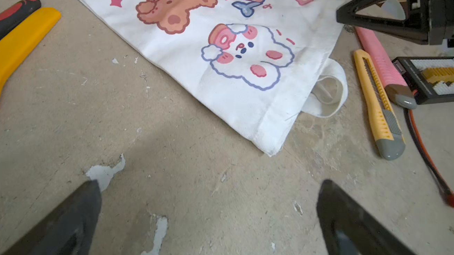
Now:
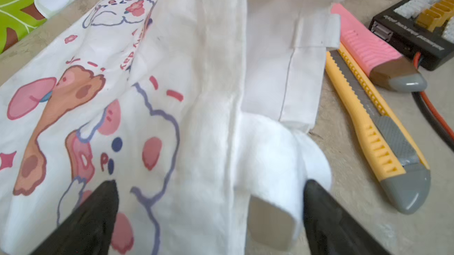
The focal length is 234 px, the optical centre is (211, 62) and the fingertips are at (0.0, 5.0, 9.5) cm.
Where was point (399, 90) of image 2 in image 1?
[398, 103]
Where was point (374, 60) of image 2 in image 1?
[391, 80]
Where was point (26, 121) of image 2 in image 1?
out of view
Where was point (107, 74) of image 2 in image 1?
out of view
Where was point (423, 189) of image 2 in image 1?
[399, 152]
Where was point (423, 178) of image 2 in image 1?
[401, 147]
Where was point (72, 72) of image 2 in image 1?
out of view
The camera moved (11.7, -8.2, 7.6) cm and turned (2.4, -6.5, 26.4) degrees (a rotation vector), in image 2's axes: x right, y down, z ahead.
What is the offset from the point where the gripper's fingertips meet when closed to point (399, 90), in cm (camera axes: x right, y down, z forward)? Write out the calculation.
Same point in image 1: (398, 103)
Lens distortion: small
Without the rotation = (398, 103) rotated by (-2.4, 6.5, -26.4) degrees = (446, 14)
Shift in y = 14 - 90 = -76 px
Pixels from centre = 14 - 62 = -48 px
Depth = (focal length * move down - pixels from centre * move ahead) / shift = (234 * (-8.2) - (-48) * 7.6) / (-76) = (-1918.8 - (-364.8)) / (-76) = -1554 / (-76) = 20.4 cm
Right of the camera ~ 16.5 cm
Down from the camera ~ 2.3 cm
From the fingertips = (right, down, depth) - fingertips = (16.5, 2.3, 20.4) - (0.0, 5.0, 9.5) = (16.5, -2.7, 10.9) cm
Between the fingers? no
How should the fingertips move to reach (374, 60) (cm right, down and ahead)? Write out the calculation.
Same point in image 1: (391, 80)
Lens distortion: small
Without the rotation = (391, 80) rotated by (-2.4, 6.5, -26.4) degrees = (426, -5)
Shift in y = -5 - 60 = -65 px
Pixels from centre = -5 - 62 = -67 px
Depth = (focal length * move down - pixels from centre * move ahead) / shift = (234 * (-8.2) - (-67) * 7.6) / (-65) = (-1918.8 - (-509.2)) / (-65) = -1409.6 / (-65) = 21.7 cm
Right of the camera = (x - centre x) * depth / focal length = (374 - 211) * 21.7 / 234 = 15.1 cm
Down from the camera = (y - centre y) * depth / focal length = (60 - 62) * 21.7 / 234 = -0.2 cm
From the fingertips = (right, down, depth) - fingertips = (15.1, -0.2, 21.7) - (0.0, 5.0, 9.5) = (15.1, -5.2, 12.2) cm
Between the fingers? no
